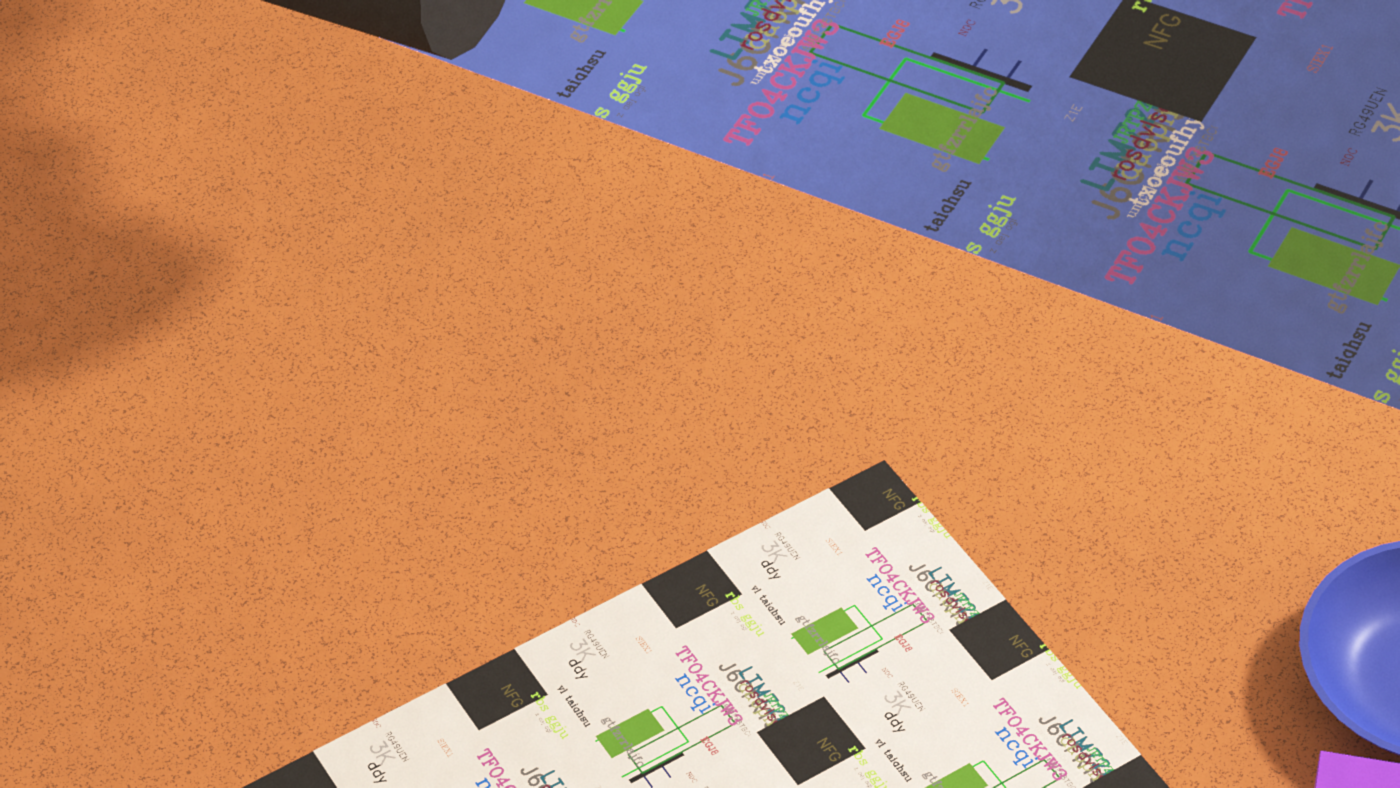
between the point at (x=616, y=105) and the point at (x=561, y=662) which is further from camera
Options: the point at (x=561, y=662) | the point at (x=616, y=105)
the point at (x=616, y=105)
How far does the camera sit from the point at (x=409, y=618)?
Options: 123 cm | 203 cm
123 cm
At what distance from the camera does the point at (x=638, y=752) appear?
Options: 56 cm | 27 cm | 247 cm | 118 cm
118 cm
Please report the distance between the lens and the point at (x=925, y=189).
Options: 117 cm | 241 cm | 27 cm | 56 cm
241 cm
Tell me how far into the scene the point at (x=799, y=713) sits, measured from the camera.
Options: 527 cm | 250 cm | 119 cm
119 cm
